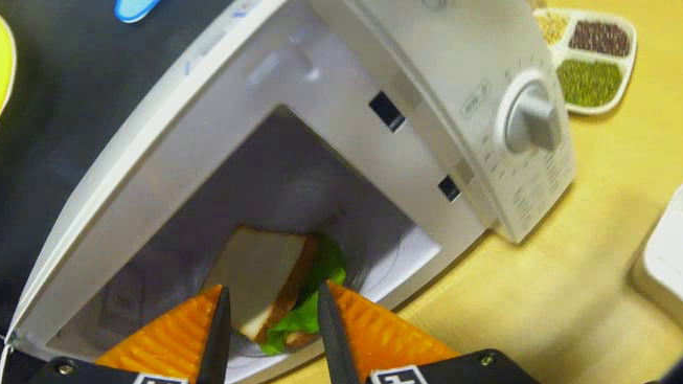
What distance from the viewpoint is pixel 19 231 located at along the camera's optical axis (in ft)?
1.216

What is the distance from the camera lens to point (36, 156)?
0.343 metres

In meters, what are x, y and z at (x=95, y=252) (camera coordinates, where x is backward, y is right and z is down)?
(-0.119, -0.107, 0.036)

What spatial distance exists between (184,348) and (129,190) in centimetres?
7.1

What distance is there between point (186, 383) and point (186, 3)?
485 mm

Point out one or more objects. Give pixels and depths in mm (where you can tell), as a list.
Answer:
- yellow wooden table (672, 111)
- boxy white microwave oven (430, 59): 104 mm
- white plate (245, 343)

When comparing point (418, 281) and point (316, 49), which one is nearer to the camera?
point (316, 49)

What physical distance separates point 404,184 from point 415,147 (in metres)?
0.026

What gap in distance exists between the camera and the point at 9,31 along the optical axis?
0.233 meters

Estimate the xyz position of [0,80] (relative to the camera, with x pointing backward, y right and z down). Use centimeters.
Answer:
(-25.5, -47.4, -16.4)

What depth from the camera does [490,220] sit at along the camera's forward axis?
0.213 metres

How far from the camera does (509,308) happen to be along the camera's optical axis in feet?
0.711

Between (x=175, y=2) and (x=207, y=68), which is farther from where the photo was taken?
(x=175, y=2)

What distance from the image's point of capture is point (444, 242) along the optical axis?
0.229 metres

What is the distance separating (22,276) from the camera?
1.336 feet

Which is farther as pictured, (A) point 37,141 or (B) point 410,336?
(A) point 37,141

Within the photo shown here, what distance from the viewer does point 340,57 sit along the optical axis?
0.115 metres
